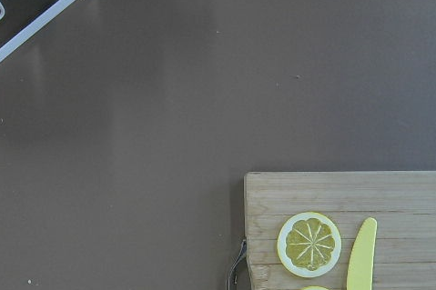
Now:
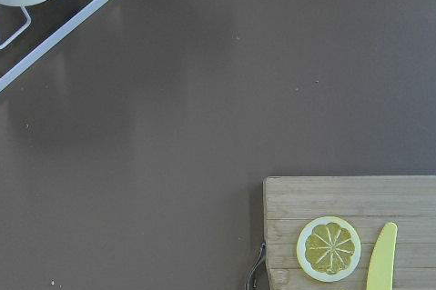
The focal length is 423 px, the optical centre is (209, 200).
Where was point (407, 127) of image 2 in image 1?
[387, 123]
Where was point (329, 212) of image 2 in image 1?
[310, 207]
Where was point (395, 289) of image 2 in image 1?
[375, 284]
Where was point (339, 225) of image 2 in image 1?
[320, 220]
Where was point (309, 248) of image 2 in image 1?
[289, 244]
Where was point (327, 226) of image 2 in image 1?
[307, 222]
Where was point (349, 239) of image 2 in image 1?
[329, 235]
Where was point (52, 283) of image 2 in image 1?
[29, 282]
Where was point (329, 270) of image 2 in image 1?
[309, 266]
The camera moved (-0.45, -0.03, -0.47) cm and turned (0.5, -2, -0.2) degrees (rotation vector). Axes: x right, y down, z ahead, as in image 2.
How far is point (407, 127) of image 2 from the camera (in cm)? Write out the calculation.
Match in image 1: (387, 123)
Lens distortion: small
Corrected for the turn = (387, 123) rotated by (-0.5, 2, 0.2) degrees = (405, 126)
Shift in x = 405 - 407 = -2 px, too small to triangulate
Estimated depth: about 41.6 cm
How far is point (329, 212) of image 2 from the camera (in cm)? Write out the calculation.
Match in image 1: (310, 207)
Lens distortion: small
Corrected for the turn = (310, 207) rotated by (-0.5, 2, 0.2) degrees = (326, 211)
Shift in x = 326 - 329 = -3 px, too small to triangulate
Estimated depth: about 38.8 cm
